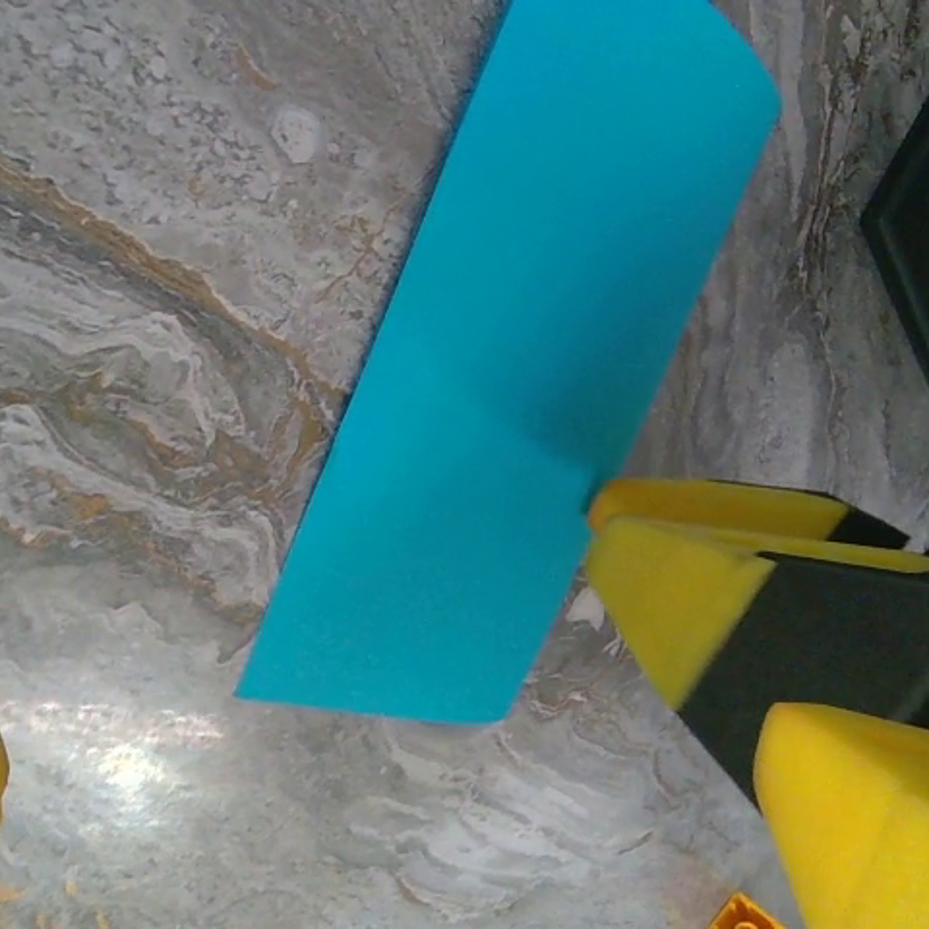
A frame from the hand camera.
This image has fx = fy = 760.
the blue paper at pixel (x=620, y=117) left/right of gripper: Right.
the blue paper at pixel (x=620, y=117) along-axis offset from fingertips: 14.2 centimetres.
